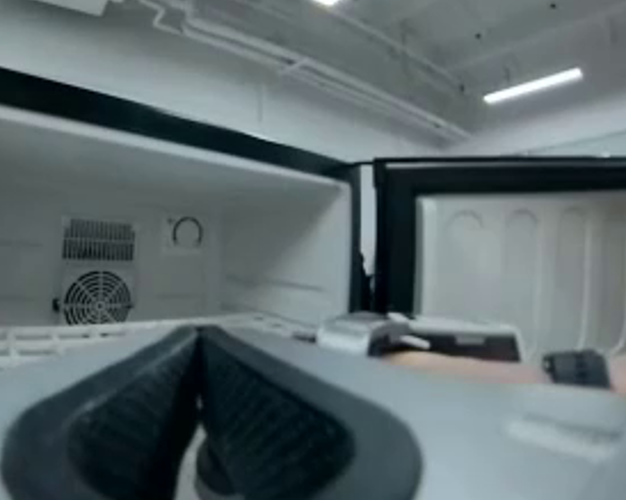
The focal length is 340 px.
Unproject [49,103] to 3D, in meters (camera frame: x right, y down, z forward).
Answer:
(-0.139, -0.076, 0.136)

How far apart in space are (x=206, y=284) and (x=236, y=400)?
402 millimetres

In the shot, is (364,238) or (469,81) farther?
(469,81)

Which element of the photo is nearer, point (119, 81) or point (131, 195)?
point (131, 195)

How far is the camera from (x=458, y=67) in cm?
448.5

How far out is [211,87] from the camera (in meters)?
2.855

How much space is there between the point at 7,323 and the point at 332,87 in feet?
12.892

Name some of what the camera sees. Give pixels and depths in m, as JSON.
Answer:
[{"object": "open fridge", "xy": [103, 245], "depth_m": 0.355}]

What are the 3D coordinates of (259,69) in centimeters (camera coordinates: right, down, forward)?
(-46.1, -183.3, 321.8)

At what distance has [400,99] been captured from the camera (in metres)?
4.216

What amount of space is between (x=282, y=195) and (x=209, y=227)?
16.0cm

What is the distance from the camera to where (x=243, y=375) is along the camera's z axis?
9.5 centimetres

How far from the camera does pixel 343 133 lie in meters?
4.148

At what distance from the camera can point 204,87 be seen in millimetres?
2804

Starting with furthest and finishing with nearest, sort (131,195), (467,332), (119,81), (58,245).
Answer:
1. (119,81)
2. (131,195)
3. (58,245)
4. (467,332)

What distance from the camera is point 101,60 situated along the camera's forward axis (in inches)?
82.91

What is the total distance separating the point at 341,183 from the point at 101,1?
8.858 feet

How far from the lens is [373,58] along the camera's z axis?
3830 mm
